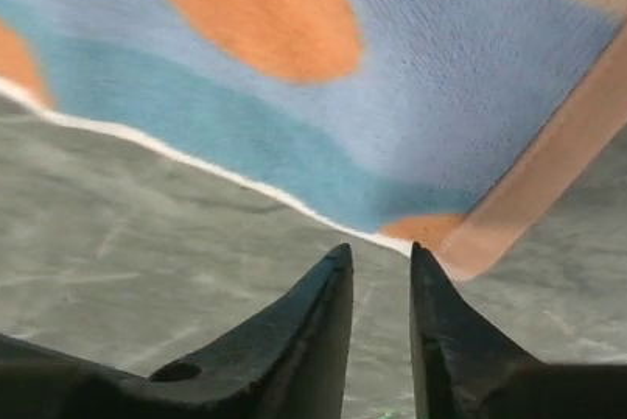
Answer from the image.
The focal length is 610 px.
Q: In the approach direction, what's the distance between the fingertips and the towel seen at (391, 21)? In inches, please.
A: 0.8 inches
